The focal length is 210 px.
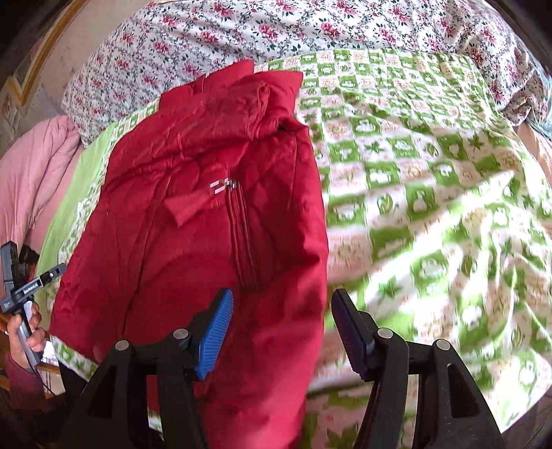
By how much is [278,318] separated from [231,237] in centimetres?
10.2

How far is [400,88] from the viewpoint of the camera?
0.29 metres

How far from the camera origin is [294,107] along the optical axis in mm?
298

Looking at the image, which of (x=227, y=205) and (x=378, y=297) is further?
(x=227, y=205)

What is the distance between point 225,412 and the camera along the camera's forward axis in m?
0.08

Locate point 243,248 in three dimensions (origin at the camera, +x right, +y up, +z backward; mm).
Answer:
(-31, -11, -179)

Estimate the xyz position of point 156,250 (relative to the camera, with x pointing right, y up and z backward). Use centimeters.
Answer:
(-14.0, -1.6, -21.2)

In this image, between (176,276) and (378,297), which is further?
(176,276)

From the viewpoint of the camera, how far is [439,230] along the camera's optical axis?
0.471ft

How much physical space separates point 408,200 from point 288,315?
16.1cm

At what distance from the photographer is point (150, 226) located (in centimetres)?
24.7

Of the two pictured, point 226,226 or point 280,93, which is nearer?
point 226,226

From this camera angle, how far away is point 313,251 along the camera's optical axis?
14.1cm

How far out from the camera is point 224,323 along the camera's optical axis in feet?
0.32

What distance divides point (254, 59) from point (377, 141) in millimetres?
414

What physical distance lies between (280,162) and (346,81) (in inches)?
11.98

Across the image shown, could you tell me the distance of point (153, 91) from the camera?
45.0 cm

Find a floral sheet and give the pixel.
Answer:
[242,38]
